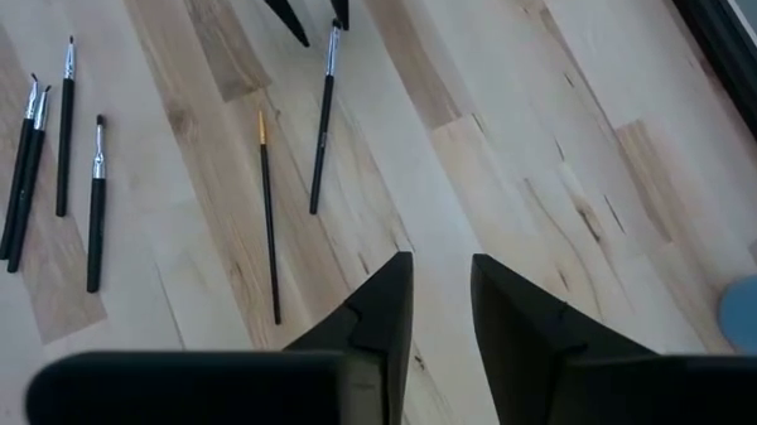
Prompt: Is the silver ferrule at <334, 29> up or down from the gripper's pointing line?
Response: up

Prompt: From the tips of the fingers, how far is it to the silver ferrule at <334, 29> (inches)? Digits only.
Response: 10.6

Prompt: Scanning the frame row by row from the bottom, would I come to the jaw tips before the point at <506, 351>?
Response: no

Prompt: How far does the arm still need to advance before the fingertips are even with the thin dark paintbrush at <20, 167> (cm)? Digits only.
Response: 19.2

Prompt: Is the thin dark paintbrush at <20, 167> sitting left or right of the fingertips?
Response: left

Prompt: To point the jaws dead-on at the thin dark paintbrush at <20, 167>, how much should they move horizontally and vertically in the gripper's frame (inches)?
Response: left: 11.5 / down: 1.1

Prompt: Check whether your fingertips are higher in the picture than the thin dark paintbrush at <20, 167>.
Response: no

